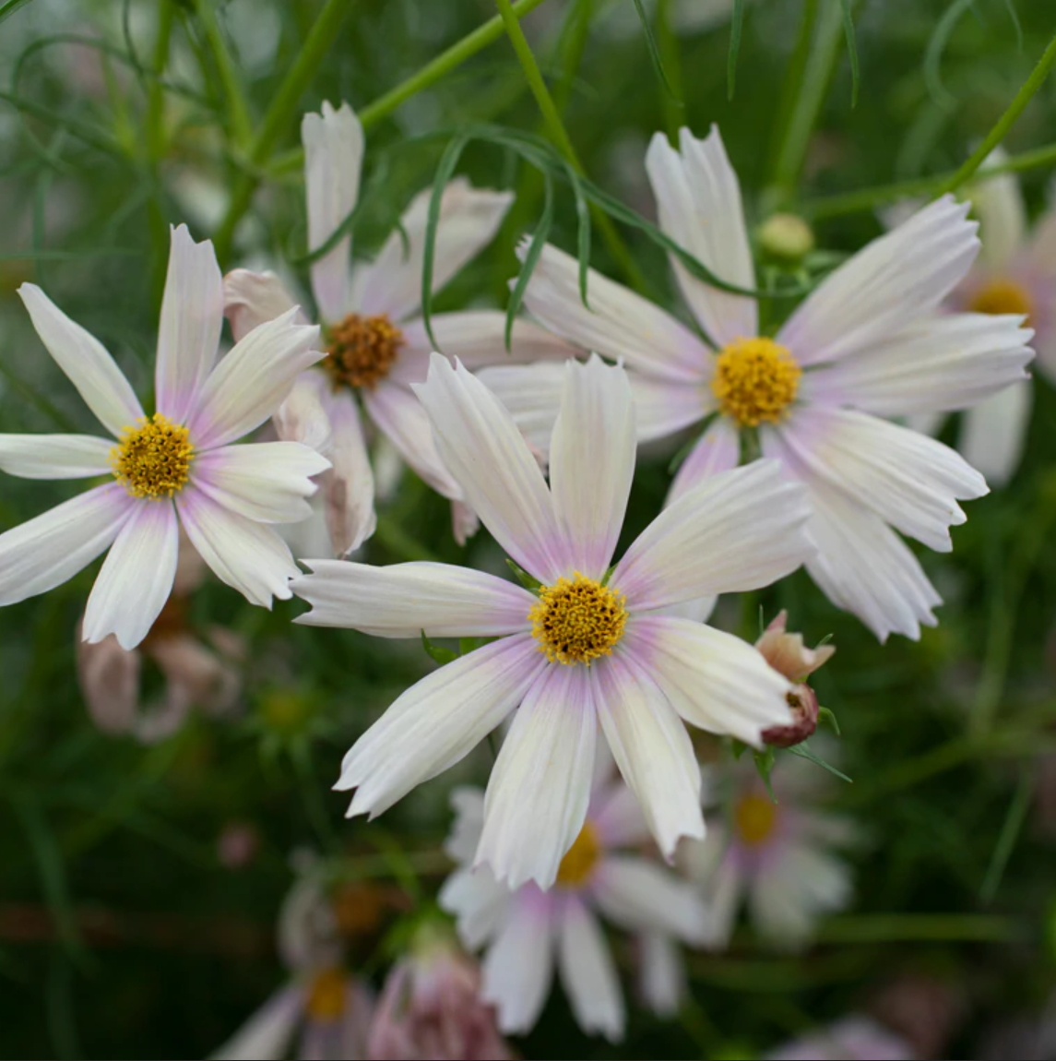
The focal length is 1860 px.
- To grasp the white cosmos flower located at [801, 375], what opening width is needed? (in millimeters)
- approximately 78 mm
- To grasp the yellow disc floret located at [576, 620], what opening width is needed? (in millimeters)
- approximately 14 mm
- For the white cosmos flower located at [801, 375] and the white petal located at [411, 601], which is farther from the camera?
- the white cosmos flower
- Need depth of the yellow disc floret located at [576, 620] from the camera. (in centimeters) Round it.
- approximately 26 cm
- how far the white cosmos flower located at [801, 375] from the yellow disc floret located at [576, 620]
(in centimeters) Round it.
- approximately 7 cm
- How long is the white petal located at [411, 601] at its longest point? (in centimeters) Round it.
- approximately 3 cm
